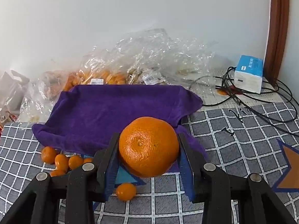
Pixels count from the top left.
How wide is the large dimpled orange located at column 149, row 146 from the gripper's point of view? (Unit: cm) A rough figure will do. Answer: Something like 4 centimetres.
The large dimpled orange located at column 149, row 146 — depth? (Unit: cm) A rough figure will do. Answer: Close to 9 centimetres.
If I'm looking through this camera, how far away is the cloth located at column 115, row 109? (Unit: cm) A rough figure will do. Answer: Looks like 41 centimetres.
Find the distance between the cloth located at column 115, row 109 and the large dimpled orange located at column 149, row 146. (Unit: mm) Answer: Best guess: 328 millimetres.
